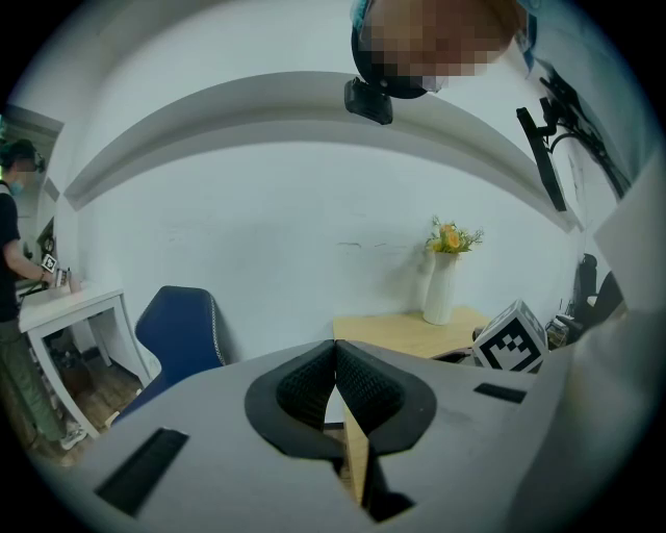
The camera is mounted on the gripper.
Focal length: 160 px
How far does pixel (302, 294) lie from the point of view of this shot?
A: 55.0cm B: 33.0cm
A
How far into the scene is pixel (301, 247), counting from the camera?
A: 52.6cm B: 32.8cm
A
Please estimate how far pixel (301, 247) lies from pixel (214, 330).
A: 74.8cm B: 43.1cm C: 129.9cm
B
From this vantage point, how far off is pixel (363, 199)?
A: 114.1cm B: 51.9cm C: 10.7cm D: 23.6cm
B
